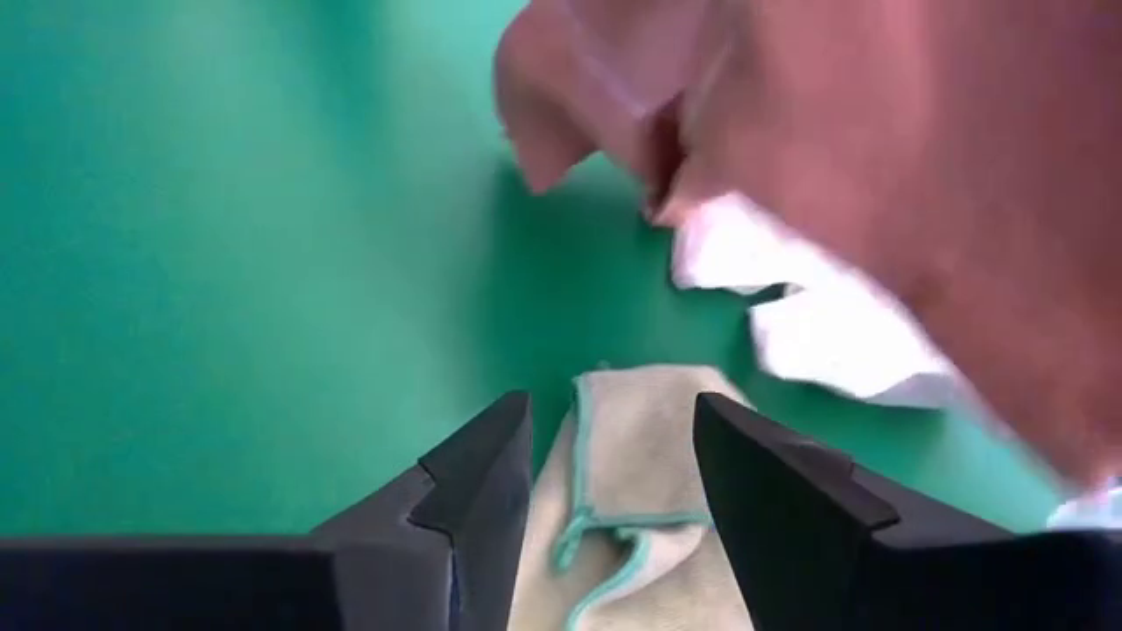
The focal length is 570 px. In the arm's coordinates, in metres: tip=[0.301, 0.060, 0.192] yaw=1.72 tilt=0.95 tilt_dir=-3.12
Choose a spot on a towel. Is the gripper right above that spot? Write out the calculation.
Towel: at (624, 570)
Going straight down, the gripper lands at: (513, 575)
Gap right in the image ≈ 0.040 m
Gap up in the image ≈ -0.004 m
Image right, in the arm's axes = (cos(yaw), sin(yaw)) = (cos(1.72), sin(1.72)) = (-0.149, 0.989)
Image up, in the arm's axes = (-sin(yaw), cos(yaw)) = (-0.989, -0.149)
Move = gap right * image right + gap up * image up = 0.040 * (-0.149, 0.989) + (-0.004) * (-0.989, -0.149) = (-0.002, 0.040) m
Goal = tip + move = (0.301, 0.060) + (-0.002, 0.040) = (0.299, 0.100) m
Distance to move = sqrt((-0.002)^2 + 0.040^2) = 0.040 m
Lined up (within 0.02 m)? 0.040 >= 0.02, so no
